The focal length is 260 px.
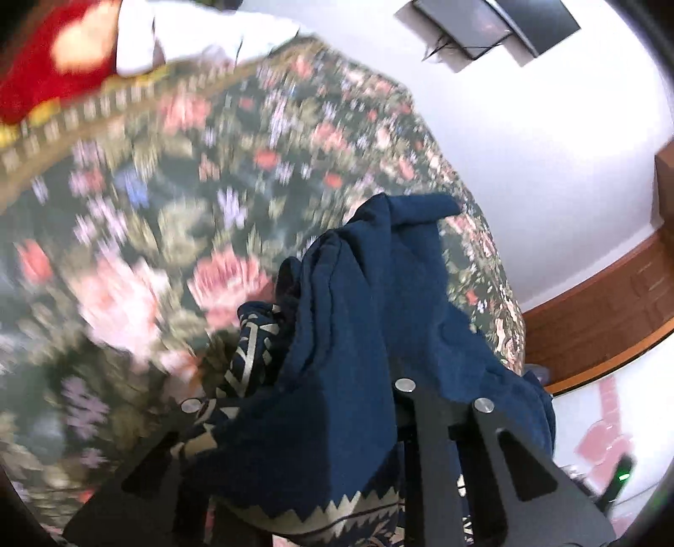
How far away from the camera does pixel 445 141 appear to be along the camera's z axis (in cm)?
117.6

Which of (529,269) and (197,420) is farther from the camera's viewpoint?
(529,269)

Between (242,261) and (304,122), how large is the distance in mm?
231

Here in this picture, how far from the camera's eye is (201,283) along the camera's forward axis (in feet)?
0.477

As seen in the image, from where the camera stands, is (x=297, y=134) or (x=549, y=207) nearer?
(x=297, y=134)

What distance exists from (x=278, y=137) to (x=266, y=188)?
69 millimetres

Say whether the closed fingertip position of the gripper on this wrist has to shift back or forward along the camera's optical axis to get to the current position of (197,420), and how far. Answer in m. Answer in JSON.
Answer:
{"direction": "back", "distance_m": 0.069}

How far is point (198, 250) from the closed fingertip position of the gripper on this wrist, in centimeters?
10.3

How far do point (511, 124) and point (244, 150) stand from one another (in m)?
1.443

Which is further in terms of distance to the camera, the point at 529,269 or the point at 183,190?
the point at 529,269

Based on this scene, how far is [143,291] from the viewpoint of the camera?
0.373 ft

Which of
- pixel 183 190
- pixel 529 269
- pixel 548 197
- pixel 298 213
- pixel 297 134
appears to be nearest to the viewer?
pixel 183 190

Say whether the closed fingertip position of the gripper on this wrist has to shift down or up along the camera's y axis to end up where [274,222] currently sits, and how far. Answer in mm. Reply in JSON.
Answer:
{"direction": "up", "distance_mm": 73}

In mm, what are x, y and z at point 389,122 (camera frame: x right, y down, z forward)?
(98, -281, 422)

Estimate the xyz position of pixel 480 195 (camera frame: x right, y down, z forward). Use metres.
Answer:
(0.869, -0.466, 1.351)

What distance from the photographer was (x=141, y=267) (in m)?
0.116

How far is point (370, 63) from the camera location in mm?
945

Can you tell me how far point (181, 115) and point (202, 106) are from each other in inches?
1.08

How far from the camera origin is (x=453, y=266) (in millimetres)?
266

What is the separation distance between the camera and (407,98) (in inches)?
19.28

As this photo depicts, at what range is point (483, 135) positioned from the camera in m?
1.081

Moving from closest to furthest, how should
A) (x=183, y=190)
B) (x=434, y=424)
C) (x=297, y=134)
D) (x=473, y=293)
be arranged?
(x=434, y=424), (x=183, y=190), (x=297, y=134), (x=473, y=293)

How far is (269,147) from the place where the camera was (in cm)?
21.1

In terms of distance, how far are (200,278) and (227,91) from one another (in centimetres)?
23.1

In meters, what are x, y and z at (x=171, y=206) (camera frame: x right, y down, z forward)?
(-0.107, -0.042, 0.139)

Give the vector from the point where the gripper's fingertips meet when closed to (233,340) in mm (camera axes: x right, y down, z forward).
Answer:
(-64, 8, 16)

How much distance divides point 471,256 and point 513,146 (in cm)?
131.0
